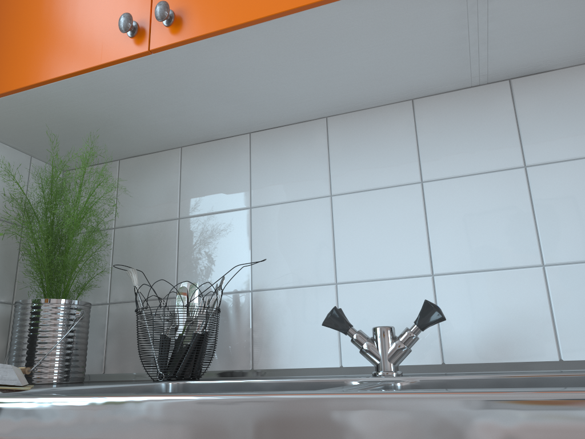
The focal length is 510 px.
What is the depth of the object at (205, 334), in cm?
100.3
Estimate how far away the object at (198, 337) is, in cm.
96.3
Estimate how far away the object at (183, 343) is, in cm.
101.3
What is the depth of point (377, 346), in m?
0.82
